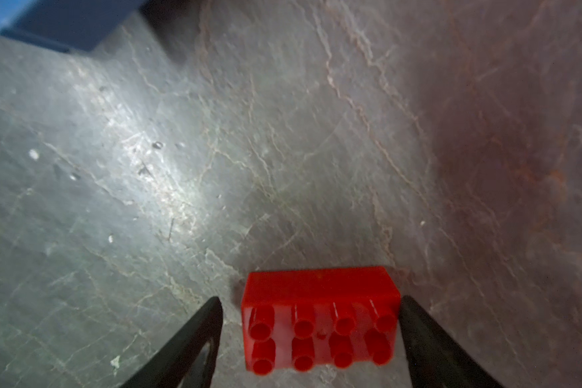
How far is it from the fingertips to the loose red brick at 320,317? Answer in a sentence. The loose red brick at 320,317 is located 0.7 centimetres from the end effector's fingertips.
